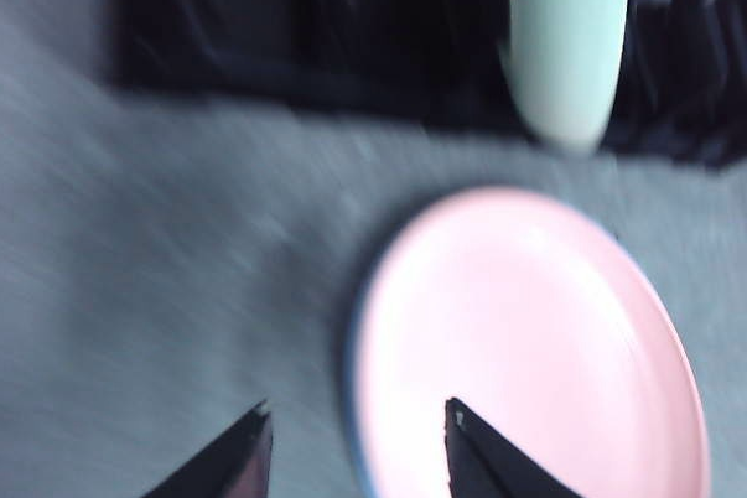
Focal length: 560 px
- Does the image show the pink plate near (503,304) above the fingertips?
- yes
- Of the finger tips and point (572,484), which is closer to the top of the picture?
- the finger tips
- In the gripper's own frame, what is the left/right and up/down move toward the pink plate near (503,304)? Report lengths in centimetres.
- right: 7.5 centimeters; down: 4.3 centimeters
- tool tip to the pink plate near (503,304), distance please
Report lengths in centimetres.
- about 19.0 centimeters
